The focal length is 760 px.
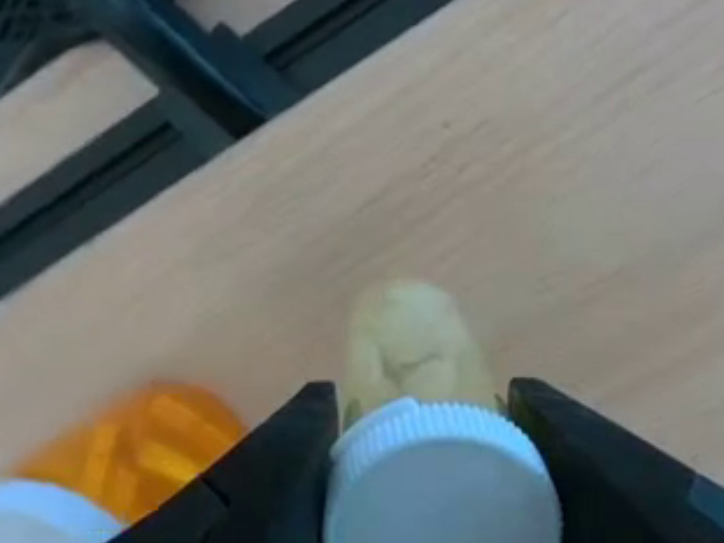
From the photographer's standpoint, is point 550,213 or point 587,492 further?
point 550,213

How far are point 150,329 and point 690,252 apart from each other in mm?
109

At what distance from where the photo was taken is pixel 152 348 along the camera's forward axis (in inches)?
6.23

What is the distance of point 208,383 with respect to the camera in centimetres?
15.8

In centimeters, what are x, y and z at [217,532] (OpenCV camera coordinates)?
(-1.2, 2.2, 6.3)

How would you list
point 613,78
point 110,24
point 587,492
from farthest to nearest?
point 110,24, point 613,78, point 587,492

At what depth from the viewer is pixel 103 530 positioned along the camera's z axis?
0.321 feet

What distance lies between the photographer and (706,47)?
139mm

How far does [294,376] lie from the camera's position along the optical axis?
0.506 ft

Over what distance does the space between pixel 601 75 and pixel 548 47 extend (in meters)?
0.01

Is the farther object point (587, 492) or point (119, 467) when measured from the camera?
point (119, 467)

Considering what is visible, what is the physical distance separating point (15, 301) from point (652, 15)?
0.463 feet

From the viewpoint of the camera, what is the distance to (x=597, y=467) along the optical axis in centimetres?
7.6

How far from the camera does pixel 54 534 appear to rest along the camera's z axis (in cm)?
9.5

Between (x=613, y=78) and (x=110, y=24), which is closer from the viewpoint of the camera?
(x=613, y=78)

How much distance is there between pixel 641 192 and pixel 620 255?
0.041 ft

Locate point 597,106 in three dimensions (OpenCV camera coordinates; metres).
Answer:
(0.044, -0.031, 0.142)

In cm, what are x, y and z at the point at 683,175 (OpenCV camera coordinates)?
(6.0, -1.8, 14.2)

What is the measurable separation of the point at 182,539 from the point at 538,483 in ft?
0.11

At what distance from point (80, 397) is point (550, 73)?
0.12 meters

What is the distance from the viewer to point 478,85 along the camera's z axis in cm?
14.3

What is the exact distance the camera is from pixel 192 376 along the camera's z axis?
0.518 feet

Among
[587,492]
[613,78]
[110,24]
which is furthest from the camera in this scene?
[110,24]
